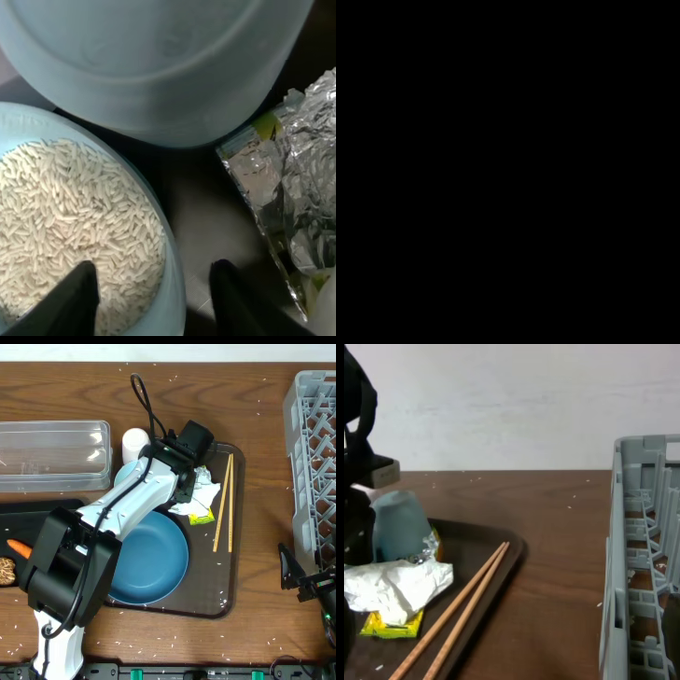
**Question:** What is the distance between the light-blue cup at (144, 64) and the crumpled wrapper at (320, 177), measured point to point? [meters] Format: JSON
**Answer:** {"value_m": 0.082}

**Question:** What distance separates the light-blue cup at (144, 64) from the camera? [meters] Format: JSON
**Answer:** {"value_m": 0.046}

**Question:** Tell me how far into the scene the spot at pixel (66, 248) sits, measured from the camera. [meters] Format: JSON
**Answer:** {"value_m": 0.133}

